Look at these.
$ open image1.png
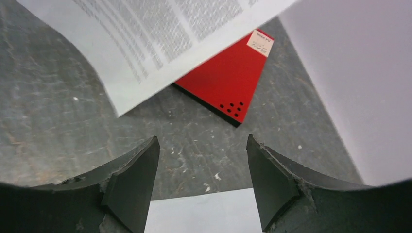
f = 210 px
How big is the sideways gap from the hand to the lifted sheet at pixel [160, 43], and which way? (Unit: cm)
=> Looks like 5.2 centimeters to the left.
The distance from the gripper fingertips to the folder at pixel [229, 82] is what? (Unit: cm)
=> About 26.7 centimeters.
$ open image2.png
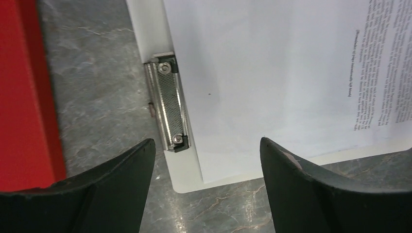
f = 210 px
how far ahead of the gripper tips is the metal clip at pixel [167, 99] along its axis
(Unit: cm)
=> Approximately 6.1 centimeters.
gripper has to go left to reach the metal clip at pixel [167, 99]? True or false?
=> true
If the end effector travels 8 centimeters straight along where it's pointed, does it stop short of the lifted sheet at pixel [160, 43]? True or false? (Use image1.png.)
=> true
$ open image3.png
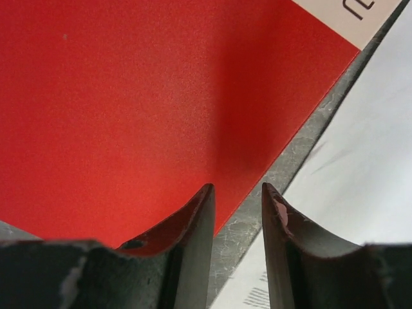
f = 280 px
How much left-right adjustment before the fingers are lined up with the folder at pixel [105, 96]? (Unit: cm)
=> Roughly 7.0 centimeters to the left.
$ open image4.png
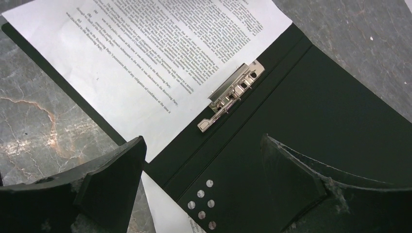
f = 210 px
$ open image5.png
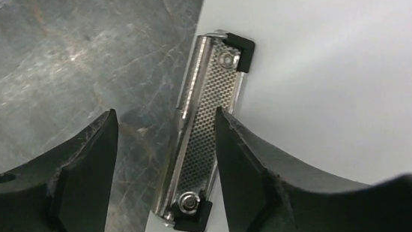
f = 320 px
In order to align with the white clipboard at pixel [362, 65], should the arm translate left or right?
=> Pretty sure it's right.
